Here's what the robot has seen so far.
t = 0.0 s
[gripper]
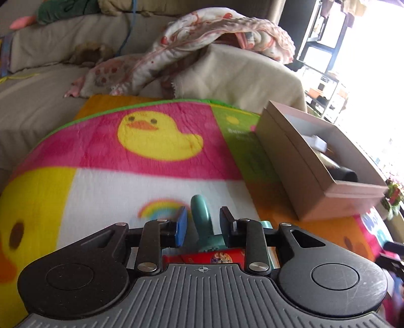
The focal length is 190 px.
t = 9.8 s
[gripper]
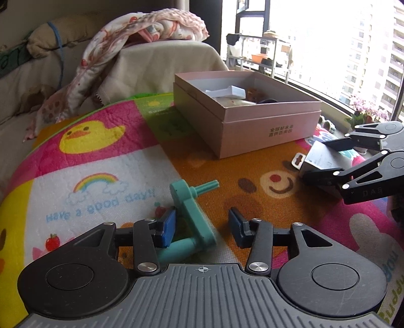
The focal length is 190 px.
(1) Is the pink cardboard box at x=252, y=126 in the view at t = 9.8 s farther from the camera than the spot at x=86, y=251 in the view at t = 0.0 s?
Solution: yes
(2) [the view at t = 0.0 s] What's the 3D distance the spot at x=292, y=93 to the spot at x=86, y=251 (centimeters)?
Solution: ~49.8 centimeters
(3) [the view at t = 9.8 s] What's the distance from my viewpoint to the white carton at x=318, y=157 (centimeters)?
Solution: ~18.9 centimeters
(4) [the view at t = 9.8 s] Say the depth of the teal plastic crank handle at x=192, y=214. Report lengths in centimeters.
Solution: ~13.2 centimeters
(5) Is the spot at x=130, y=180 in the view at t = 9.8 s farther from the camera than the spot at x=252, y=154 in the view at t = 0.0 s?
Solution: no
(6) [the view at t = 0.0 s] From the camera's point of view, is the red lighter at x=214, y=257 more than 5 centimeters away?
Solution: yes
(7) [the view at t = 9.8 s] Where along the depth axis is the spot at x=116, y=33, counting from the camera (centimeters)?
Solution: ~38.8 centimeters
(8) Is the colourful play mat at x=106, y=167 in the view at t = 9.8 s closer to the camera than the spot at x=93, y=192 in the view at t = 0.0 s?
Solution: no
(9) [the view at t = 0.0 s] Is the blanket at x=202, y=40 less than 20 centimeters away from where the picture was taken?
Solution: no
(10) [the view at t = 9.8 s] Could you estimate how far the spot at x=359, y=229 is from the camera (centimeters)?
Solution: ~14.7 centimeters
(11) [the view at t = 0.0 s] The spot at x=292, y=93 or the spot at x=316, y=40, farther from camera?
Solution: the spot at x=316, y=40
